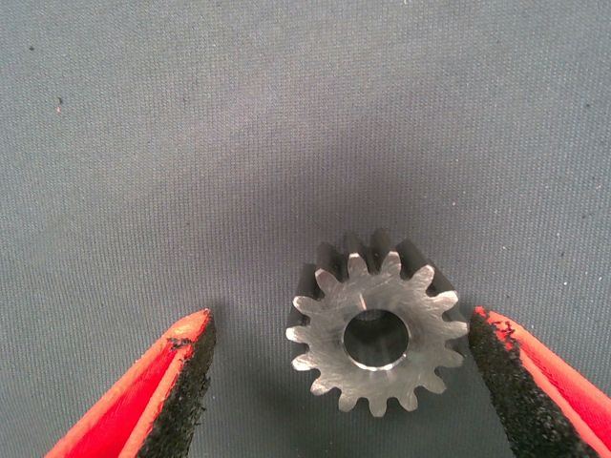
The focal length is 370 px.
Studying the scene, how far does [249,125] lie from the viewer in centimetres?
9.1

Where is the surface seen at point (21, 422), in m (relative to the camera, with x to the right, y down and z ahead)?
(-0.089, 0.061, 0.112)

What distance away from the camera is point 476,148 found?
0.09 metres

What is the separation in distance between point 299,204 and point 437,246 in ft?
0.12

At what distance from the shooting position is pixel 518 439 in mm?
72

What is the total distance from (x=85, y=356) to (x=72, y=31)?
88mm

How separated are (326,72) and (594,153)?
69 millimetres

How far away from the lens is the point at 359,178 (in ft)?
0.30

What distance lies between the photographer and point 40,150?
0.10 meters

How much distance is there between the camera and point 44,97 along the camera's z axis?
0.09m

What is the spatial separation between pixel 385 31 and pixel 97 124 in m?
0.07

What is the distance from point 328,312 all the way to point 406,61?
0.199ft

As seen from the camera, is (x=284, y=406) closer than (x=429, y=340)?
No

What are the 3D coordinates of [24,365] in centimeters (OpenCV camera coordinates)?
(-8.5, 4.2, 10.8)

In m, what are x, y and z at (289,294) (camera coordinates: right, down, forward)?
(-0.006, 0.019, 0.100)

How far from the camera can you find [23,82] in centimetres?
9.1

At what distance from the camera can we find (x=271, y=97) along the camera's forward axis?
8.9 centimetres

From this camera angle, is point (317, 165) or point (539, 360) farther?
point (317, 165)

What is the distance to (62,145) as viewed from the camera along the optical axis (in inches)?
3.70

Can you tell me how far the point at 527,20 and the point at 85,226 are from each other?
0.12 m
